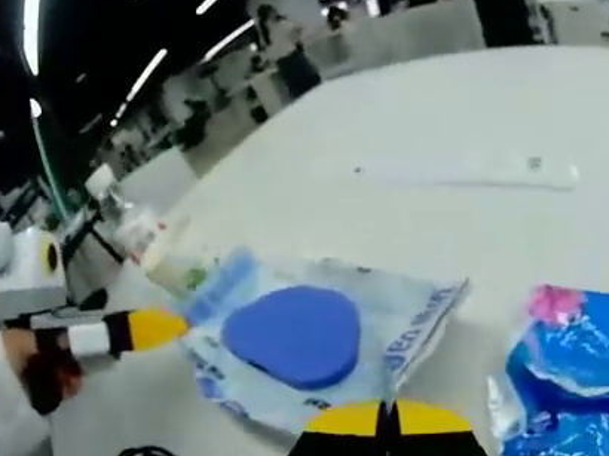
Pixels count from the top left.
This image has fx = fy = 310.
**Question:** Tell me how far into the scene the spot at <198, 349> sits, measured from the camera. (in meters) Digits only.
**Answer:** 0.21

**Question:** Depth estimate for the spot at <174, 248>, please. (in meters) Digits only.
**Answer:** 0.26

**Question:** Taking 1.3 m as the threshold, is the spot at <281, 24> beyond it from the camera? Write 1 for yes and 0 for no.
**Answer:** 1

**Question:** How far away from the viewer does the spot at <214, 51> sit? (in meters) Digits only.
**Answer:** 3.92

**Question:** Depth reading at the spot at <150, 124>? (in meters) Digits only.
**Answer:** 4.36

**Question:** Pick the farther one: the spot at <317, 257> or the spot at <186, 70>.
**Answer:** spot at <186, 70>

